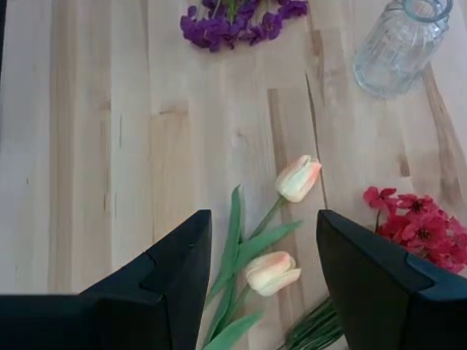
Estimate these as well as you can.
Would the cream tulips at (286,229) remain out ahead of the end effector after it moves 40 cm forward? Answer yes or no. no
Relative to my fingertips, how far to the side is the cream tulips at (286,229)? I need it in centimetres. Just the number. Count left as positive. -3.2
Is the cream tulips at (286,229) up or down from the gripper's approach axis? down
